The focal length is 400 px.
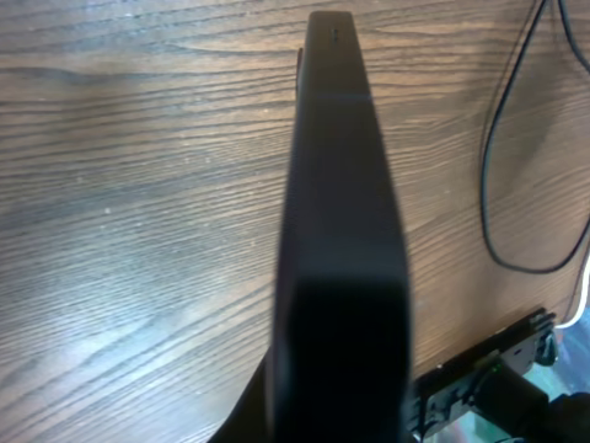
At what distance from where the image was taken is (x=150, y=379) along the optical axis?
0.284m

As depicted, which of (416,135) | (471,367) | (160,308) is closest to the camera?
(160,308)

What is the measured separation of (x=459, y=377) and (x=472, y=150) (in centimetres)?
25.4

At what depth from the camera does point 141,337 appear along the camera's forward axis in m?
0.269

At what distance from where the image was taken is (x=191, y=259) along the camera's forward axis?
266mm

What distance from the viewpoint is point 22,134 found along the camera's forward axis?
0.651 feet

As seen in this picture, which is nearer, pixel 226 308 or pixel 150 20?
pixel 150 20

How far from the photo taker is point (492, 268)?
1.478 feet

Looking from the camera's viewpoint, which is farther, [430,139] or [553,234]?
[553,234]

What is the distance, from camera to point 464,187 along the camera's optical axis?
376mm

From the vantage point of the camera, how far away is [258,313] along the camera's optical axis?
12.17 inches

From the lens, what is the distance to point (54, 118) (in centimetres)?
20.2

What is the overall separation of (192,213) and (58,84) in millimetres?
100

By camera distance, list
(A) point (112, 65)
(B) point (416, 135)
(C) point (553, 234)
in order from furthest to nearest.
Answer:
(C) point (553, 234)
(B) point (416, 135)
(A) point (112, 65)

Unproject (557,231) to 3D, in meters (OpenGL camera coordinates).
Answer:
(0.329, -0.013, -0.493)

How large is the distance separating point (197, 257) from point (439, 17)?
0.813 ft

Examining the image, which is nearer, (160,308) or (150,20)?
(150,20)

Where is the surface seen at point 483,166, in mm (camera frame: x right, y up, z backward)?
(179, 52, -375)

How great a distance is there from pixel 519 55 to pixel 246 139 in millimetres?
263

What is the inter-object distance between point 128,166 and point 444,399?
1.332 feet

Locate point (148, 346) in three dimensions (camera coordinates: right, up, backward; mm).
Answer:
(-101, -85, -273)

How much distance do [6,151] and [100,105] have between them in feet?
0.164

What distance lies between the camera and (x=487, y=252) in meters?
0.434
